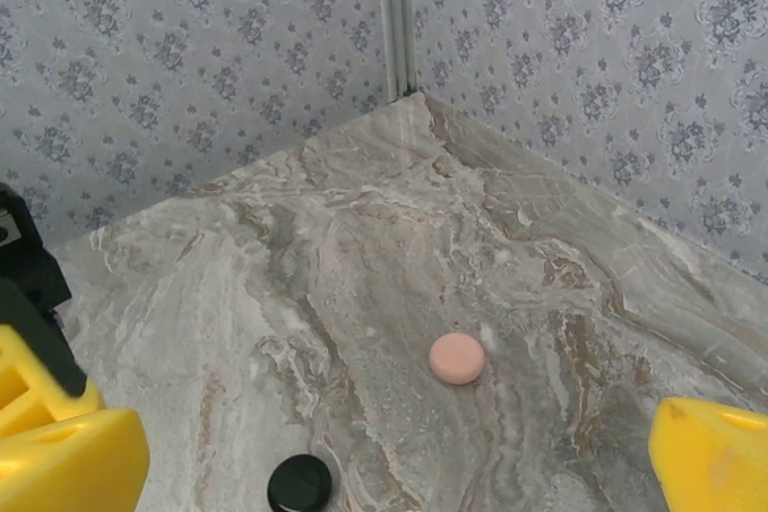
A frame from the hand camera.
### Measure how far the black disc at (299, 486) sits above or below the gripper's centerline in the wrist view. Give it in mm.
down: 266

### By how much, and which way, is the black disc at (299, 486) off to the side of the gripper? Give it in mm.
left: 71

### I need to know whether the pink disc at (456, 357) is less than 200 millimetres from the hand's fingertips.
No.

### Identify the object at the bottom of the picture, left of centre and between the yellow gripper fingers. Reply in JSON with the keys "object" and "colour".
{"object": "round disc", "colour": "black"}

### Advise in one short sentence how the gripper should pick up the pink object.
Lower the open fingers on either side of it and close them gently around its rounded edge.

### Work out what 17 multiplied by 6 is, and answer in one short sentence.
17 multiplied by 6 is 102.

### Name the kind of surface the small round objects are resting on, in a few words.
A marble-patterned surface

